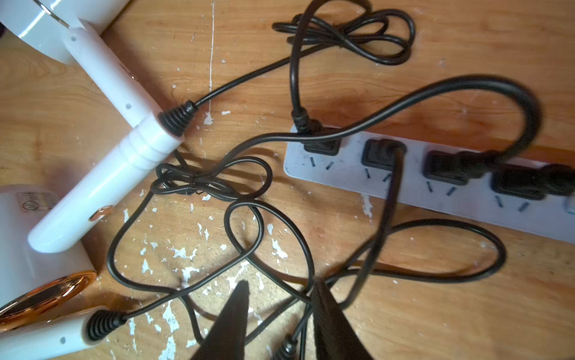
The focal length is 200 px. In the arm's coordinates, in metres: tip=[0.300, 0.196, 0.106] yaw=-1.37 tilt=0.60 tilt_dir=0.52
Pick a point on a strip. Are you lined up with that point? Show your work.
Strip: pixel (349, 174)
Spot straight below the gripper: (301, 248)
Gap right in the picture ≈ 0.038 m
Gap up in the picture ≈ 0.058 m
Picture right, in the arm's axes = (cos(yaw), sin(yaw)) = (cos(-1.37), sin(-1.37)) = (0.199, -0.980)
Picture up, in the arm's axes = (-sin(yaw), cos(yaw)) = (0.980, 0.199)
Move = gap right × picture right + gap up × picture up = 0.038 × (0.199, -0.980) + 0.058 × (0.980, 0.199) = (0.064, -0.026) m
Goal = tip + move = (0.300, 0.196) + (0.064, -0.026) = (0.364, 0.170) m
Length of the move = √(0.064² + (-0.026)²) = 0.069 m
Lined up (within 0.02 m)? 0.069 ≥ 0.02, so no
